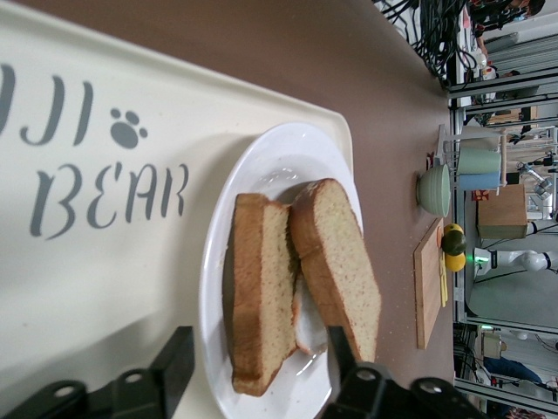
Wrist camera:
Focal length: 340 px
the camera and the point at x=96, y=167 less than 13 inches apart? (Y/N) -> Y.
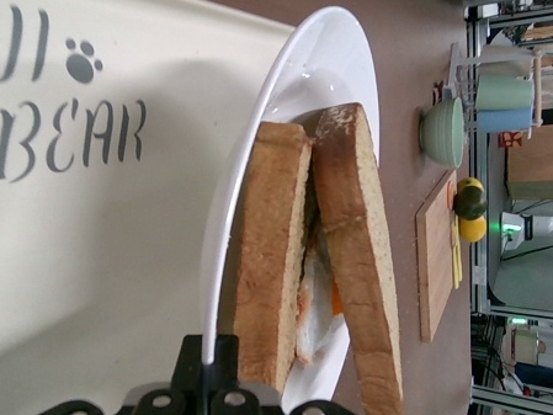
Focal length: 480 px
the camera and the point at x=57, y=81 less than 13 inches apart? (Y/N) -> Y.
